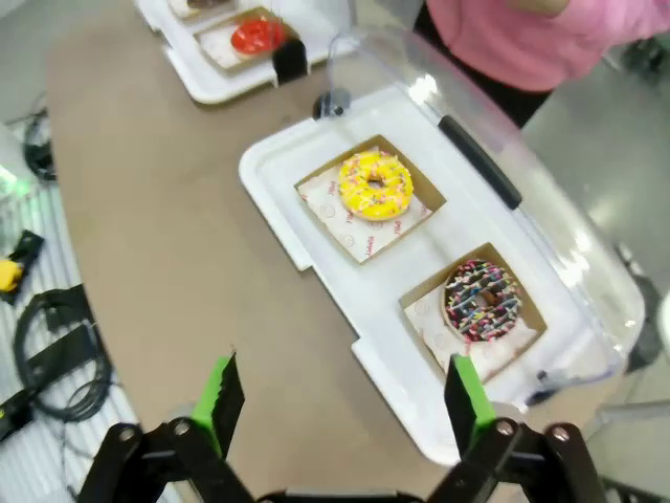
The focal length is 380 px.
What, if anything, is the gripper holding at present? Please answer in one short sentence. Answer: The gripper is not holding anything.
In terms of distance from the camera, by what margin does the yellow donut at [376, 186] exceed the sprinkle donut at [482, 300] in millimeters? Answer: 76 mm
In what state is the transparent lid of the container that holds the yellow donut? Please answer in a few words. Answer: Raised open
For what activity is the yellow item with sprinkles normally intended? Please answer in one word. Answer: Eating
